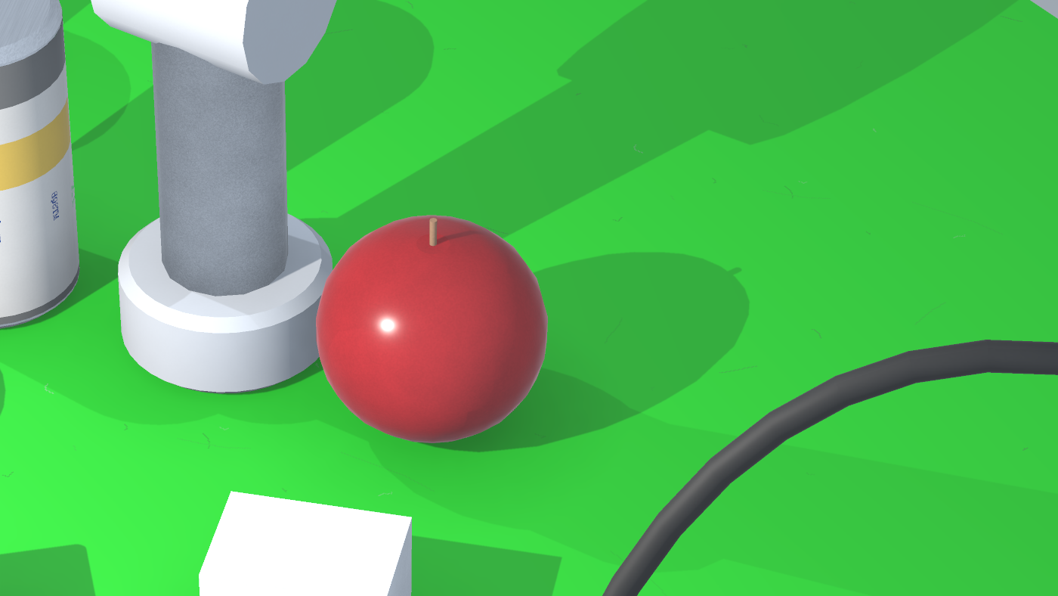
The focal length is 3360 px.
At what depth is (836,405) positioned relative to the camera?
2.553 ft

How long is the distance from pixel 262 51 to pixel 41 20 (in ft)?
0.328

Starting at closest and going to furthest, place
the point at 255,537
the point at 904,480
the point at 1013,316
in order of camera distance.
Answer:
the point at 255,537, the point at 904,480, the point at 1013,316

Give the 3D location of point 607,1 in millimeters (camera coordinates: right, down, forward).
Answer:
(33, -126, 1423)

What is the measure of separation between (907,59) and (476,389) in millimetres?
326

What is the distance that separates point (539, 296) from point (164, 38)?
0.521 ft

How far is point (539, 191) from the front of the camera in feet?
4.313

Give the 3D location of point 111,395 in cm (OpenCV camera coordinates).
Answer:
(-15.0, 3.5, 121.0)

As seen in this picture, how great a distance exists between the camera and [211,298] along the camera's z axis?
1.199m

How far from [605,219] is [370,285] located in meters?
0.172

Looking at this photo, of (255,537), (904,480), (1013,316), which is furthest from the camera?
(1013,316)

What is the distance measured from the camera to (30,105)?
1.183m

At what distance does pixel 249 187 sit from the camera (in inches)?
46.25

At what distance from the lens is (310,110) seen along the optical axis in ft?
4.441

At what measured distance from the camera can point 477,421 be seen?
3.825 feet

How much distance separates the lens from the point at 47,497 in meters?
1.165

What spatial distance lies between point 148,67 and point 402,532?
34.8 cm

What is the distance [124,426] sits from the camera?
1.196 meters

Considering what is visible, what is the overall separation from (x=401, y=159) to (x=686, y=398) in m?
0.180

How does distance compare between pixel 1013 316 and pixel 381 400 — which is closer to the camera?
pixel 381 400

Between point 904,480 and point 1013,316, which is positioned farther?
point 1013,316

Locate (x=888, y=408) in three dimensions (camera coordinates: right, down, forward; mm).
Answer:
(130, 40, 1216)
